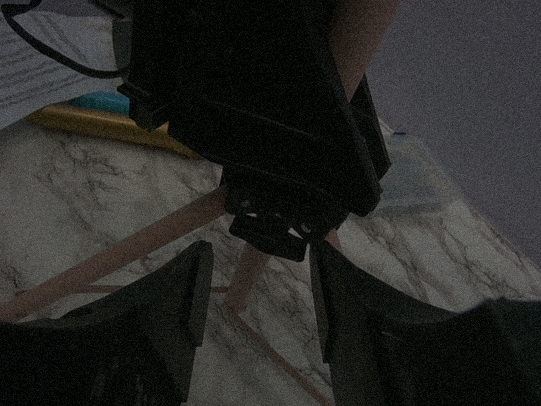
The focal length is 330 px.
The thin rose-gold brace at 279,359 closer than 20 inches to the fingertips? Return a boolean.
True
